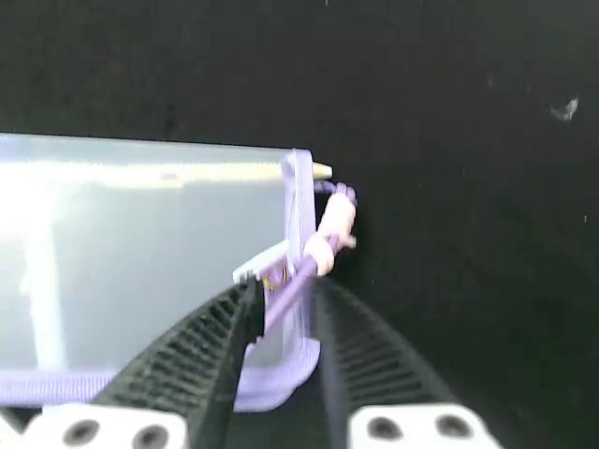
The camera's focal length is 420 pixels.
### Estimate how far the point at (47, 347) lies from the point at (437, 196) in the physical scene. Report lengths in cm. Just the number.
21.7

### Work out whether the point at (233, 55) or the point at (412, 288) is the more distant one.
point at (233, 55)

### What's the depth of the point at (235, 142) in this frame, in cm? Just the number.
25.2

